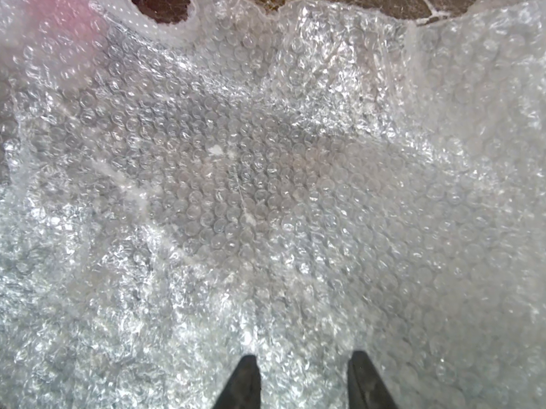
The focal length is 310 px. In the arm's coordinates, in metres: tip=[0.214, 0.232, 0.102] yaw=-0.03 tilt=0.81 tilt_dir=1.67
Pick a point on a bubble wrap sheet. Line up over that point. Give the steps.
Bubble wrap sheet: at (460, 197)
Where the gripper would land: (323, 342)
Error right in the image ≈ 0.078 m
Error up in the image ≈ 0.072 m
Image right, in the arm's axes = (cos(yaw), sin(yaw)) = (cos(-0.03), sin(-0.03)) = (1.000, -0.030)
Image up, in the arm's axes = (-sin(yaw), cos(yaw)) = (0.030, 1.000)
Move = error right * image right + error up * image up = 0.078 * (1.000, -0.030) + 0.072 * (0.030, 1.000) = (0.080, 0.070) m
New position = tip + move = (0.214, 0.232) + (0.080, 0.070) = (0.294, 0.302) m
Distance to move = sqrt(0.080^2 + 0.070^2) = 0.106 m
Already lined up (within 0.02 m)? 0.106 >= 0.02, so no
